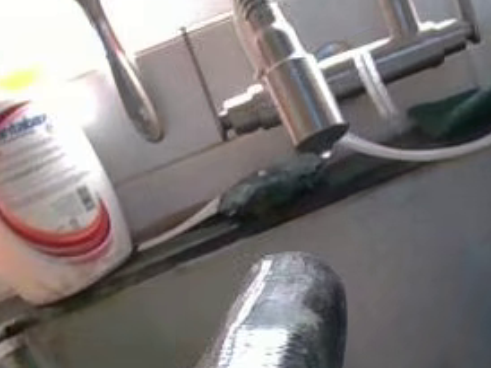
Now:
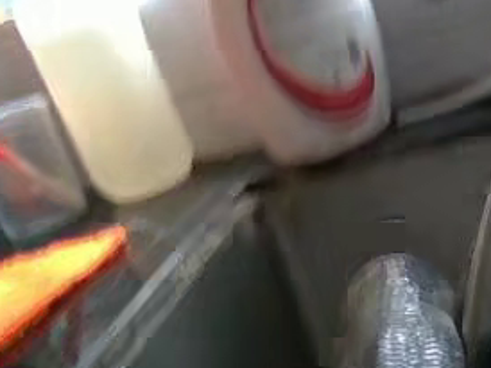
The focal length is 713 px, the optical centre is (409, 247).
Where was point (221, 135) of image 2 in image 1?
out of view
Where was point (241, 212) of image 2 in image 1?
[0, 354]
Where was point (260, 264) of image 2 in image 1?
out of view
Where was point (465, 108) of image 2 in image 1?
[193, 229]
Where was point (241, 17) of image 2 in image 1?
out of view
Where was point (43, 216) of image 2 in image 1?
out of view
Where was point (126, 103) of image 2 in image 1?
out of view
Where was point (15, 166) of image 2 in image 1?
out of view
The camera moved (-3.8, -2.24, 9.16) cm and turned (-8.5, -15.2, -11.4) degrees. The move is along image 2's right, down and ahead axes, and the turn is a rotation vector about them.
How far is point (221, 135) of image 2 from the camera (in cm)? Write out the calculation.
Same point in image 1: out of view, so can't triangulate
Depth ≈ 48.8 cm
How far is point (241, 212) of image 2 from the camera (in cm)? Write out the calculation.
Same point in image 1: (0, 354)
Lens distortion: small
Corrected for the turn = (0, 354) rotated by (8.5, 15.2, 11.4) degrees = (222, 186)
Parallax in y = 186 - 212 = -26 px
Pixels from centre = 186 - 247 = -61 px
Depth = (focal length * move down - pixels from centre * move ahead) / parallax = (713 * (-2.24) - (-61) * 9.16) / (-26) = (-1597.12 - (-558.76)) / (-26) = -1038.36 / (-26) = 39.9 cm
